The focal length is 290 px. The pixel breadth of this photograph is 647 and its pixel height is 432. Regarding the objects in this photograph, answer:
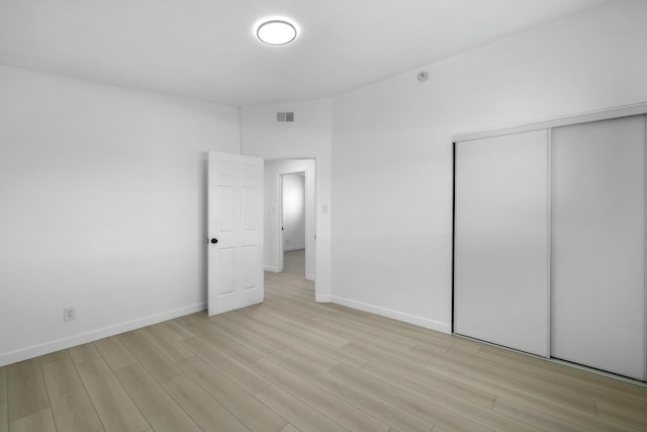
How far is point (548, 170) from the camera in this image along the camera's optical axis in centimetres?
244

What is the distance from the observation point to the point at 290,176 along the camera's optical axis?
30.9ft

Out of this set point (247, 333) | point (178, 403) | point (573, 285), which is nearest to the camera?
point (178, 403)

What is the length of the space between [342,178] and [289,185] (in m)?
5.66

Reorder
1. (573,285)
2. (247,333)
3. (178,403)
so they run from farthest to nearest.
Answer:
1. (247,333)
2. (573,285)
3. (178,403)

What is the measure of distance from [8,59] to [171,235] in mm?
2154

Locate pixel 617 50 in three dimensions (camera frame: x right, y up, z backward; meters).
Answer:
(2.21, 1.25, -2.15)

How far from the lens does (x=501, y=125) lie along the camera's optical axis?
105 inches

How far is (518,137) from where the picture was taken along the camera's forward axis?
258 cm

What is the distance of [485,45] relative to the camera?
2723 millimetres

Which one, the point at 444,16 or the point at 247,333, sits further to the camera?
the point at 247,333

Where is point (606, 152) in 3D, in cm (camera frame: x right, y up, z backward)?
(219, 49, -222)

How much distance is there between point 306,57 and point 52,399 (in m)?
3.50

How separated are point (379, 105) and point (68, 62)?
322 centimetres

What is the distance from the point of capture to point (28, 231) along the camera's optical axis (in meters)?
2.70

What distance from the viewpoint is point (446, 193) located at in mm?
3014

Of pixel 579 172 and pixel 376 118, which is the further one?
pixel 376 118

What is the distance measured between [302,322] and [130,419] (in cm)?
183

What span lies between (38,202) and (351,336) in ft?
11.0

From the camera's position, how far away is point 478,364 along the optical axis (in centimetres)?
243

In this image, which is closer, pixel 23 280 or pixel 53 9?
pixel 53 9

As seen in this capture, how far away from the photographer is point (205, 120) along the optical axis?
392 centimetres

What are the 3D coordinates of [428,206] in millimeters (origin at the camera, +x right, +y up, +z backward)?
(1148, 100, -3141)
